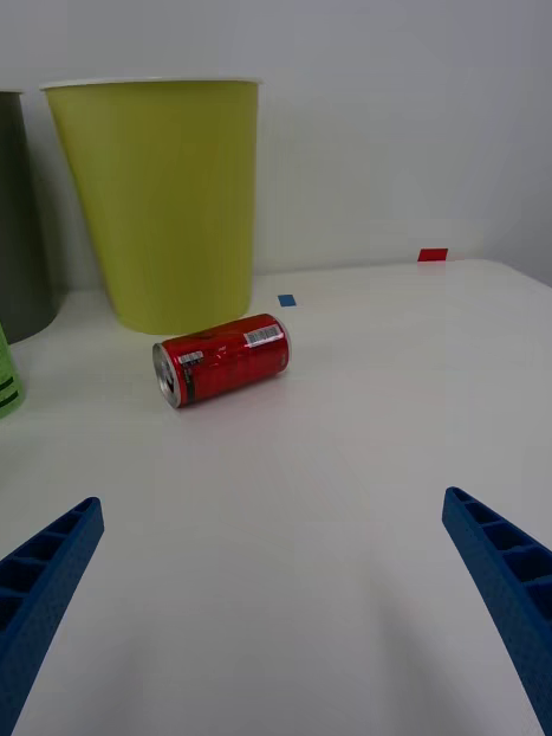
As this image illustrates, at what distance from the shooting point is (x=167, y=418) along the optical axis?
0.36 meters

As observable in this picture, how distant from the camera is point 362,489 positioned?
0.29 metres

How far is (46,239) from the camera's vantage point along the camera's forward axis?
57.9 cm

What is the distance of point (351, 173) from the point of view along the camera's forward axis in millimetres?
617

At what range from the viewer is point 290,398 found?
38.1 centimetres

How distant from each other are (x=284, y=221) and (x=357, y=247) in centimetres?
11.6

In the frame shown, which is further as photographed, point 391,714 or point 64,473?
point 64,473

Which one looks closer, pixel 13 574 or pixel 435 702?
pixel 13 574

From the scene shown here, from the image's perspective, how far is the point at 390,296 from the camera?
22.57 inches

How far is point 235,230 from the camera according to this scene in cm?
47.1

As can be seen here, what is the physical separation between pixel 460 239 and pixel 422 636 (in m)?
0.61

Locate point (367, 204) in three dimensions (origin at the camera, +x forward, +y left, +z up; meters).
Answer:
(0.642, -0.126, 0.227)

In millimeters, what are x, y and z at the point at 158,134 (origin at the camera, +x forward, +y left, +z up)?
(386, 98, 195)

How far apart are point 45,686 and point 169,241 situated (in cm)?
35.5

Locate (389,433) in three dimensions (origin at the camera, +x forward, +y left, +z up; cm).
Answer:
(33.7, -8.2, -4.8)

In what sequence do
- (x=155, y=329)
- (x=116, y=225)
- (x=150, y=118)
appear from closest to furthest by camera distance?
(x=150, y=118), (x=116, y=225), (x=155, y=329)

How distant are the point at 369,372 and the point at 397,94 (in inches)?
15.24

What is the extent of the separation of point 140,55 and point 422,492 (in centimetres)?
53.8

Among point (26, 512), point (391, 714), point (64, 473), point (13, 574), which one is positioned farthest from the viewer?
point (64, 473)

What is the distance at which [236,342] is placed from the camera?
36.7 cm

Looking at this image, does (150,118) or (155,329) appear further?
(155,329)

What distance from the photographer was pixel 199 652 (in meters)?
0.20

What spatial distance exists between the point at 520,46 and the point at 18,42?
1.907ft
